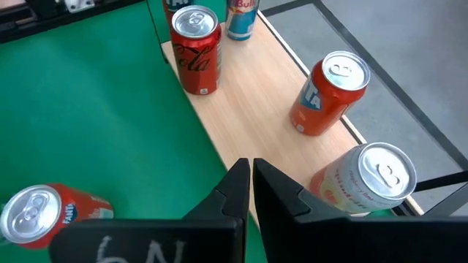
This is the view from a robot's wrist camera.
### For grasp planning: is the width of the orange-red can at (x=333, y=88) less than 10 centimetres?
Yes.

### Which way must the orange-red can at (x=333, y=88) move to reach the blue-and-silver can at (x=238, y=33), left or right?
Left.

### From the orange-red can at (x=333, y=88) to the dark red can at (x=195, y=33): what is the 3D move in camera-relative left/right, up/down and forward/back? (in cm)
15.3 centimetres to the left, 6.7 centimetres up, 1.8 centimetres forward.

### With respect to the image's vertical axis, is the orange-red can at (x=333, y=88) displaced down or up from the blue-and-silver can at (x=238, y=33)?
Down.

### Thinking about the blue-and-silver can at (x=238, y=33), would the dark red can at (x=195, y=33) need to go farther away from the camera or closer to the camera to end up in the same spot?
Farther.

